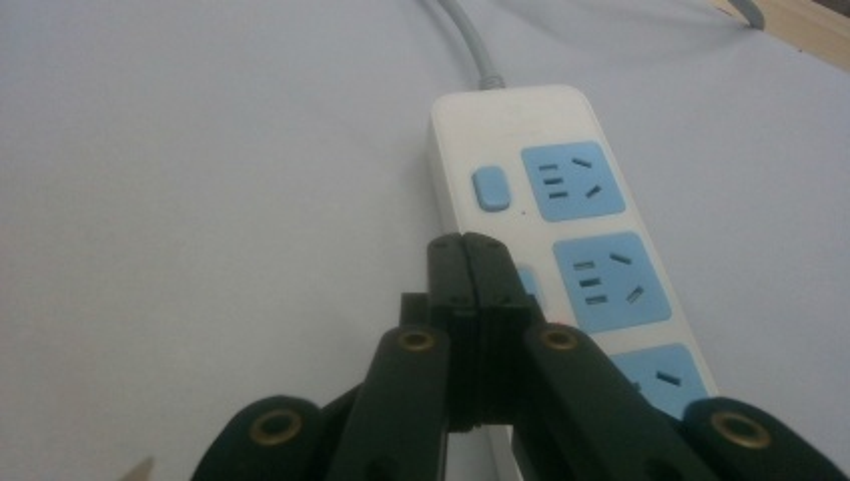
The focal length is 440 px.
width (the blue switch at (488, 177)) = 1.2 cm.
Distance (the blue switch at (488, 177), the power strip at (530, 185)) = 1.7 cm.
